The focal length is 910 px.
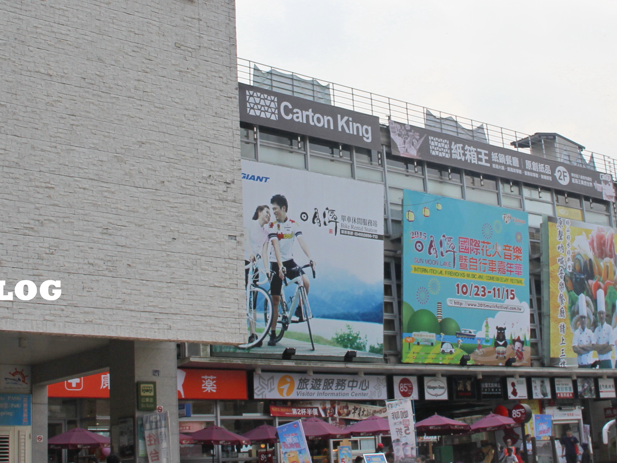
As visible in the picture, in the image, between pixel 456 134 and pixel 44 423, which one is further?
pixel 456 134

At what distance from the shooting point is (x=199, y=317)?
18033 millimetres

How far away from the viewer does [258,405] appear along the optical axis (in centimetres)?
2876

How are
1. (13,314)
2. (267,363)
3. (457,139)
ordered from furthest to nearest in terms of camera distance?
1. (457,139)
2. (267,363)
3. (13,314)

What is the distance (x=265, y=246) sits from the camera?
2704 cm

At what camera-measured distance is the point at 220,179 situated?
743 inches

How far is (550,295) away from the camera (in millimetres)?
35063

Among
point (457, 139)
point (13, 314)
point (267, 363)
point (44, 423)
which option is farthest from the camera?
point (457, 139)

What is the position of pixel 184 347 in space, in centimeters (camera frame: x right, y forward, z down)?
(-339, 2548, 314)

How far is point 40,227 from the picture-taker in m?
16.4

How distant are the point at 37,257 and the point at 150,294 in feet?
7.47

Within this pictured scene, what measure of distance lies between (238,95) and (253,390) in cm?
922

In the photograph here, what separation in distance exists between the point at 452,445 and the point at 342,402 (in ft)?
21.7

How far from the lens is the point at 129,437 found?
59.0ft

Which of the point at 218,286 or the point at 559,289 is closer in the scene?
the point at 218,286

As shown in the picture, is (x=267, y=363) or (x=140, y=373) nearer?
(x=140, y=373)

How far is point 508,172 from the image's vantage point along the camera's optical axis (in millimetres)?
35926

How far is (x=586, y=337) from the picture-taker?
36399mm

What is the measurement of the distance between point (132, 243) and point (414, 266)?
1458 centimetres

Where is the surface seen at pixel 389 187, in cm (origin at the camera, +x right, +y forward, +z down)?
(286, 3203, -156)

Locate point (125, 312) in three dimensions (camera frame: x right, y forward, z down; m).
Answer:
(-3.35, 17.07, 1.47)

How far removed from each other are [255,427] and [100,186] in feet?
42.0

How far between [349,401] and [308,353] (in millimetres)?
3188
